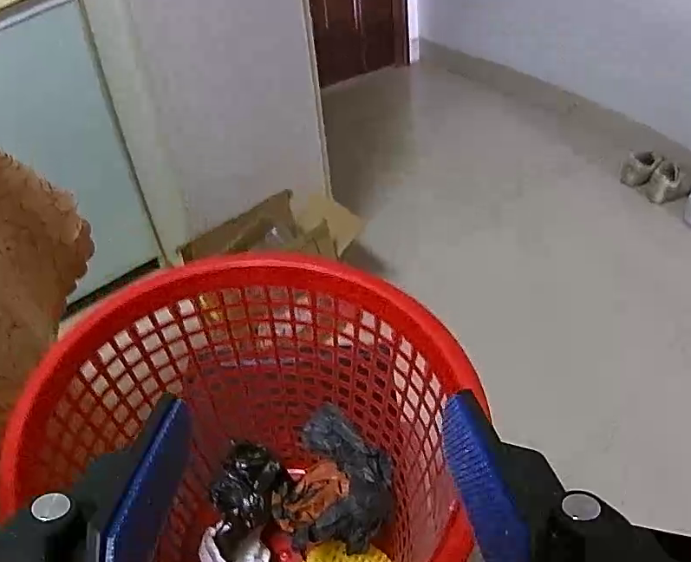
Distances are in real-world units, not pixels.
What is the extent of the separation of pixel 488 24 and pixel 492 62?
0.495 ft

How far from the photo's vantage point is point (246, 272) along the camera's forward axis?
0.890 feet

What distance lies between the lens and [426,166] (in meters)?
1.546

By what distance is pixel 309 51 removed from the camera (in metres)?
0.894

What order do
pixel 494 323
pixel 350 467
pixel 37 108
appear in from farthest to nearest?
pixel 494 323 → pixel 37 108 → pixel 350 467

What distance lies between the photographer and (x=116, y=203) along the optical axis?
1108 mm

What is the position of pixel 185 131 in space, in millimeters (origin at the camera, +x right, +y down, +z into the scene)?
(-263, -249, 836)

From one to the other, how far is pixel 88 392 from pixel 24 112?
0.873 m

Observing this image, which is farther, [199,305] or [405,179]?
[405,179]

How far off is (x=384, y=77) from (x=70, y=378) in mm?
2054

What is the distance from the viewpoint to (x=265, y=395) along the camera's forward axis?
0.322 m

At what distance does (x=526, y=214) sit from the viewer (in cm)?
135.6

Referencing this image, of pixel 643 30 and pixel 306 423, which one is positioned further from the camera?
pixel 643 30

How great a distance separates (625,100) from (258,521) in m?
1.739

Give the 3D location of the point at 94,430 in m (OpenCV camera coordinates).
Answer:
(-0.127, 0.077, 0.244)

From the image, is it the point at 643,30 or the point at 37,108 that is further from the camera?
the point at 643,30

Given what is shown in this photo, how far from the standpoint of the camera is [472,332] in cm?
108.3

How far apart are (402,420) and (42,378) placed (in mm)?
182

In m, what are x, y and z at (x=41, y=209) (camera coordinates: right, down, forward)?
(-0.369, -0.087, 0.571)

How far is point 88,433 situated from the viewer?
24.0 cm

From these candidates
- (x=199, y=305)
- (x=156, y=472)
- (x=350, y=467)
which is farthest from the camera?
(x=350, y=467)

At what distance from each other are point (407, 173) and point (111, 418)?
4.475ft

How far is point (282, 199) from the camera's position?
3.402 ft
